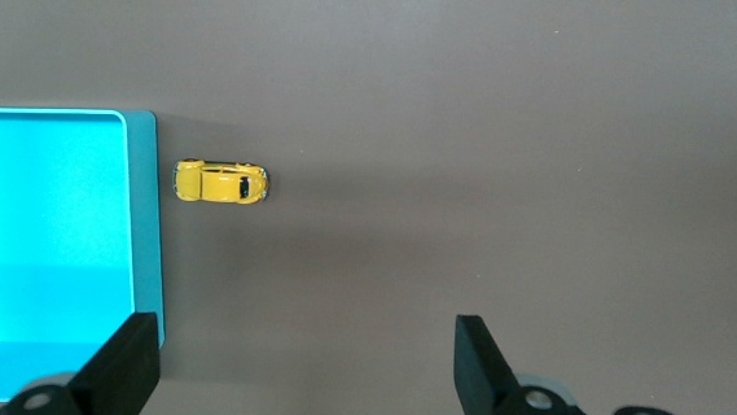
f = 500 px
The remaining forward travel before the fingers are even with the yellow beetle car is 0.412 m.
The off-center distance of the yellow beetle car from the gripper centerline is 0.125 m left.
